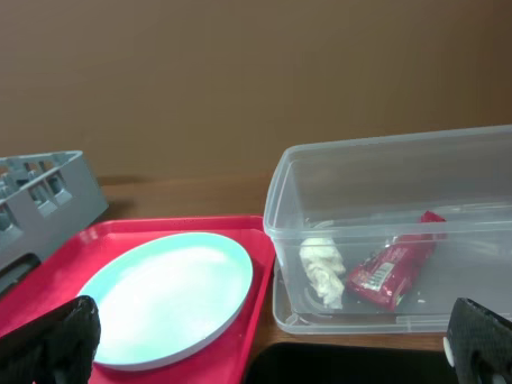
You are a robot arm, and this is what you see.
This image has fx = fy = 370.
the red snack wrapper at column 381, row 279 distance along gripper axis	15.8 cm
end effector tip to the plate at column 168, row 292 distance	32.0 cm
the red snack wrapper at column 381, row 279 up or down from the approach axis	down
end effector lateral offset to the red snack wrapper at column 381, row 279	right 8.4 cm
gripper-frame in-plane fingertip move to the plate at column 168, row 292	left 11.2 cm / down 19.6 cm
